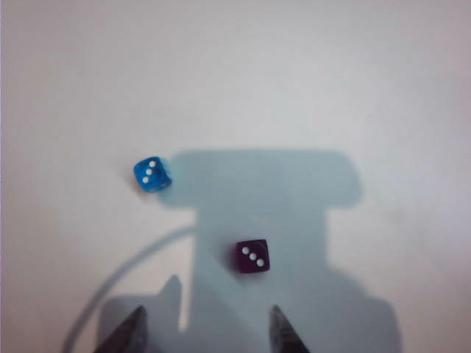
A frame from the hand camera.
Which side should I shove the blue die seen at [152, 176] from, left or right, so it slides out of the frame across the more distant side edge?
a: right b: left
=> b
Would a coin placed midway between the blue die seen at [152, 176] and the purple dice seen at [252, 259] be on the right of the purple dice seen at [252, 259] in the photo?
a: yes b: no
=> b
